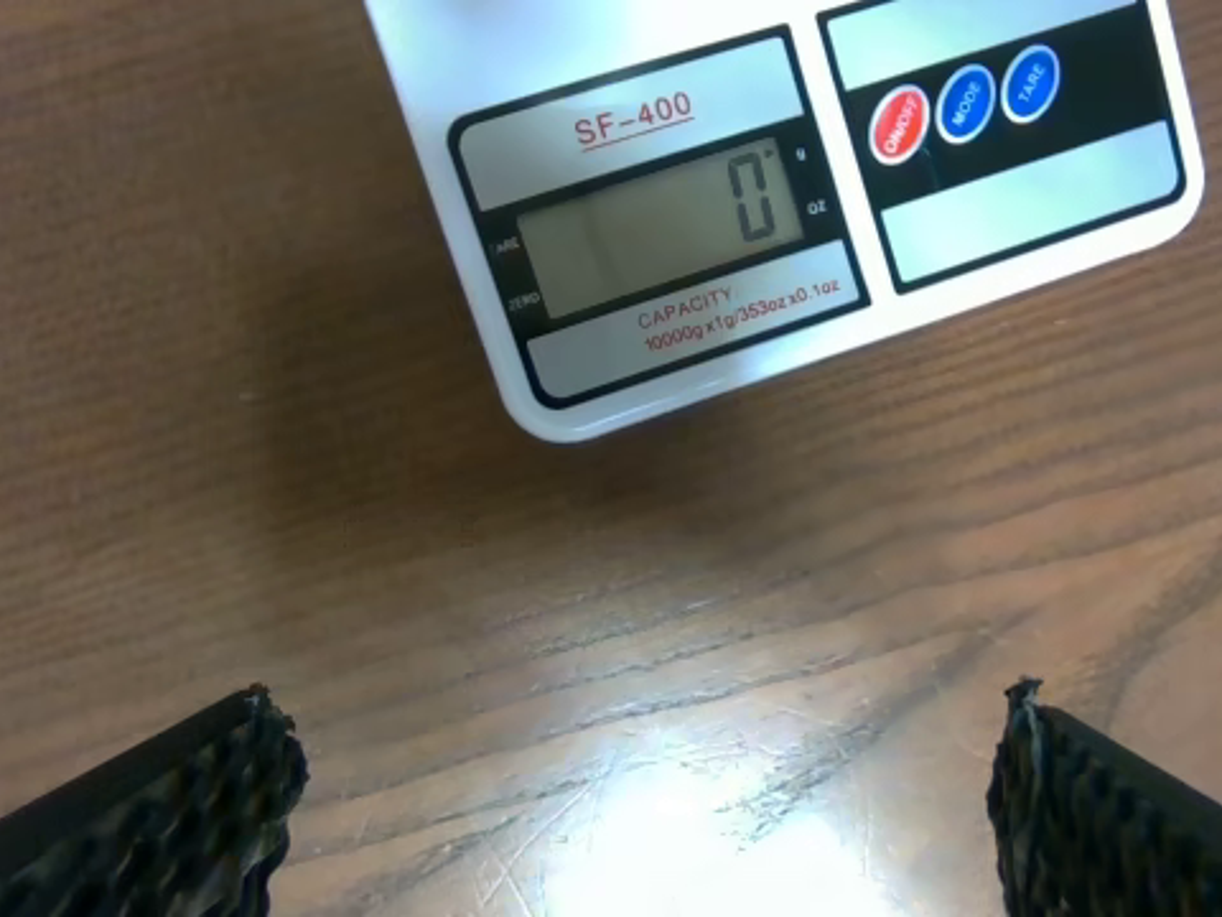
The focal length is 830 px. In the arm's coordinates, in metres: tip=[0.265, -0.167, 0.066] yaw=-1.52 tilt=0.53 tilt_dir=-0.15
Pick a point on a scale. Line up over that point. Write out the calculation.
Scale: pixel (752, 179)
Spot straight below the gripper: (606, 649)
Error right in the picture ≈ 0.025 m
Error up in the picture ≈ 0.091 m
Picture right, in the arm's axes = (cos(yaw), sin(yaw)) = (cos(-1.52), sin(-1.52)) = (0.051, -0.999)
Picture up, in the arm's axes = (-sin(yaw), cos(yaw)) = (0.999, 0.051)
Move = error right × picture right + error up × picture up = 0.025 × (0.051, -0.999) + 0.091 × (0.999, 0.051) = (0.092, -0.020) m
New position = tip + move = (0.265, -0.167) + (0.092, -0.020) = (0.357, -0.187) m
Distance to move = √(0.092² + (-0.020)²) = 0.094 m
Lined up before moving (within 0.02 m)? 0.094 ≥ 0.02, so no
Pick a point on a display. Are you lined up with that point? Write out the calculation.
Display: pixel (701, 215)
Spot straight below the gripper: (606, 649)
Error right in the picture ≈ 0.015 m
Error up in the picture ≈ 0.083 m
Picture right, in the arm's axes = (cos(yaw), sin(yaw)) = (cos(-1.52), sin(-1.52)) = (0.051, -0.999)
Picture up, in the arm's axes = (-sin(yaw), cos(yaw)) = (0.999, 0.051)
Move = error right × picture right + error up × picture up = 0.015 × (0.051, -0.999) + 0.083 × (0.999, 0.051) = (0.084, -0.011) m
New position = tip + move = (0.265, -0.167) + (0.084, -0.011) = (0.349, -0.178) m
Distance to move = √(0.084² + (-0.011)²) = 0.085 m
Lined up (within 0.02 m)? 0.085 ≥ 0.02, so no
